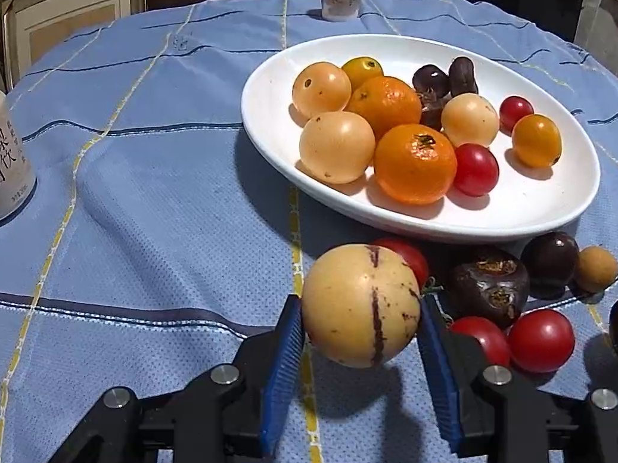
So how far away from us is the white plate at <538, 205> in this picture in centimetres?
Roughly 21.5 cm from the viewpoint.
So how far away from us is the blue cloth at <157, 252> in this picture in centimetres?
Roughly 16.3 cm from the viewpoint.
So how far away from us is the pale yellow fruit at <360, 304> in this picture in centimetres?
Roughly 10.1 cm from the viewpoint.
